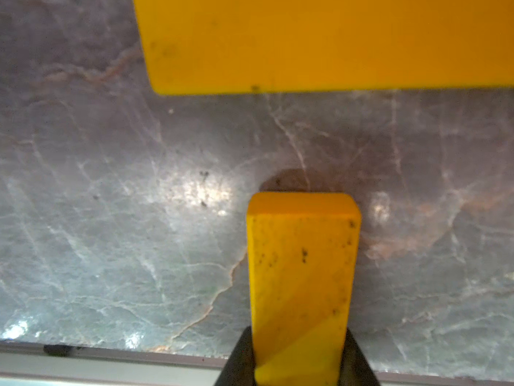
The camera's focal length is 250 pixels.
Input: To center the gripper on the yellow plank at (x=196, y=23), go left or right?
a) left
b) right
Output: a
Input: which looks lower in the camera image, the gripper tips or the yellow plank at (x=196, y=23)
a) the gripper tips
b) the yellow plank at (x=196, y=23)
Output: a
